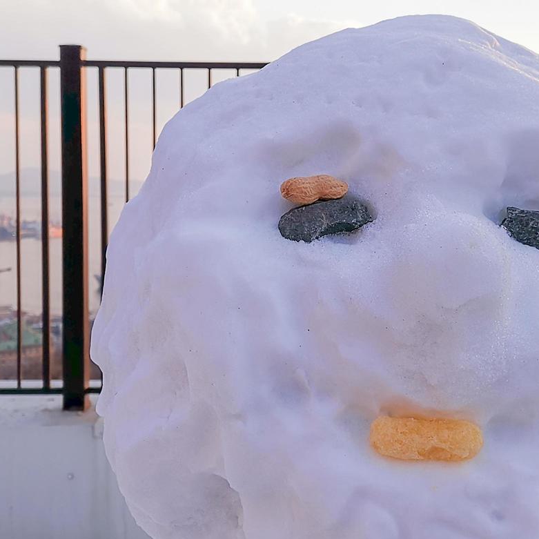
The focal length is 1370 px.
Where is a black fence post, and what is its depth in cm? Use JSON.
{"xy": [73, 225], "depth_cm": 415.2}
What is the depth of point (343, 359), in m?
2.111
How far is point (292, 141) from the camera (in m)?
2.264
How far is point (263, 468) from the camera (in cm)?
211.4
